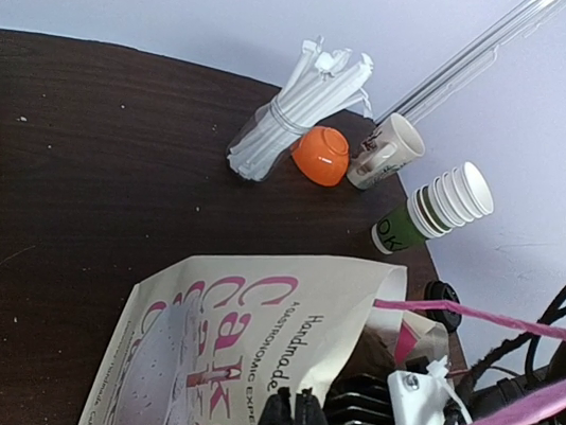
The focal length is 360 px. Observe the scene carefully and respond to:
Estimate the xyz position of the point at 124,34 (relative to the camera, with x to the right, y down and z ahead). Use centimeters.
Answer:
(-25.2, -28.4, 48.2)

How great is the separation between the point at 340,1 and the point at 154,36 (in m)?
0.317

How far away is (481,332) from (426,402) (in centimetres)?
64.9

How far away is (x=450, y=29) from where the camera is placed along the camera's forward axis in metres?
0.633

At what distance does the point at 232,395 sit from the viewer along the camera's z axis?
0.119 metres

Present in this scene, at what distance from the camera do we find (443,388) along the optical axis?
0.418ft

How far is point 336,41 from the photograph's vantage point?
620 millimetres

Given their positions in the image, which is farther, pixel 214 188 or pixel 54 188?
pixel 214 188

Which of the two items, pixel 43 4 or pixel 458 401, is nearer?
pixel 458 401

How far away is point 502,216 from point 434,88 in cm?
34.5

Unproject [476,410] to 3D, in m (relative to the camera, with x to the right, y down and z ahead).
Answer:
(0.100, 0.102, 0.146)

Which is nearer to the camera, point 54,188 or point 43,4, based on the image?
point 54,188

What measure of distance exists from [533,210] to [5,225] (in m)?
0.839

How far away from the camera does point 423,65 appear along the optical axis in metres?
0.725

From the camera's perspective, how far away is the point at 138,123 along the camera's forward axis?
1.454ft

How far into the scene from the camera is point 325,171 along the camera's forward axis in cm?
59.0

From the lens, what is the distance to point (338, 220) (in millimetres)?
589

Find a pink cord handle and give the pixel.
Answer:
(541, 399)
